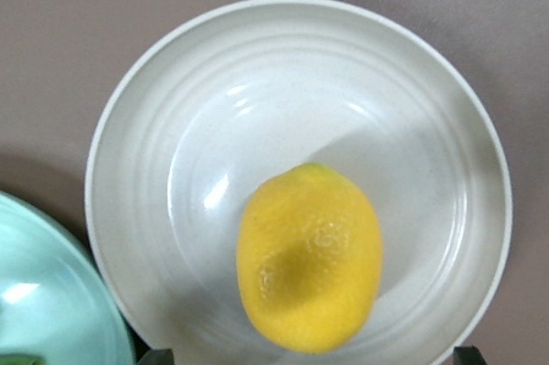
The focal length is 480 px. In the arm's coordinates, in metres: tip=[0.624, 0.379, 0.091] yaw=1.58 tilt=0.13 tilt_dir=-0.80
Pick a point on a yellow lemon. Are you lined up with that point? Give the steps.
Yellow lemon: pixel (310, 257)
Going straight down, the gripper lands at: (322, 328)
Offset right in the picture ~ -0.004 m
Offset up in the picture ~ 0.029 m
Picture right, in the arm's axes = (cos(yaw), sin(yaw)) = (cos(1.58), sin(1.58)) = (-0.009, 1.000)
Picture up, in the arm's axes = (-sin(yaw), cos(yaw)) = (-1.000, -0.009)
Move = offset right * picture right + offset up * picture up = -0.004 * (-0.009, 1.000) + 0.029 * (-1.000, -0.009) = (-0.029, -0.004) m
New position = tip + move = (0.624, 0.379) + (-0.029, -0.004) = (0.595, 0.375) m
Length of the move = sqrt((-0.029)**2 + (-0.004)**2) = 0.029 m
Lined up (within 0.02 m)? 0.029 >= 0.02, so no
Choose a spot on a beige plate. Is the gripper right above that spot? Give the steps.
Beige plate: pixel (416, 131)
Going straight down, the gripper lands at: (322, 328)
Offset right in the picture ~ 0.038 m
Offset up in the picture ~ 0.071 m
Picture right, in the arm's axes = (cos(yaw), sin(yaw)) = (cos(1.58), sin(1.58)) = (-0.009, 1.000)
Picture up, in the arm's axes = (-sin(yaw), cos(yaw)) = (-1.000, -0.009)
Move = offset right * picture right + offset up * picture up = 0.038 * (-0.009, 1.000) + 0.071 * (-1.000, -0.009) = (-0.071, 0.037) m
New position = tip + move = (0.624, 0.379) + (-0.071, 0.037) = (0.553, 0.416) m
Length of the move = sqrt((-0.071)**2 + 0.037**2) = 0.080 m
Lined up (within 0.02 m)? 0.080 >= 0.02, so no
